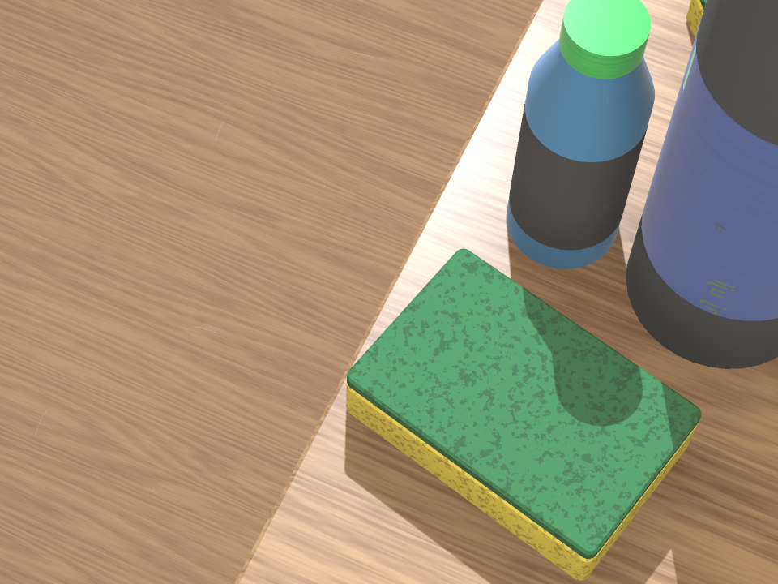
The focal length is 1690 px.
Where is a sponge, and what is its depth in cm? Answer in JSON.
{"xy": [521, 411], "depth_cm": 61.7}
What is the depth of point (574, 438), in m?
0.61
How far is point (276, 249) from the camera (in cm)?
174.6
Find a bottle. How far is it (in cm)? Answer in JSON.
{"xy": [581, 135], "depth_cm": 60.1}
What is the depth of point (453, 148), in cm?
181.3
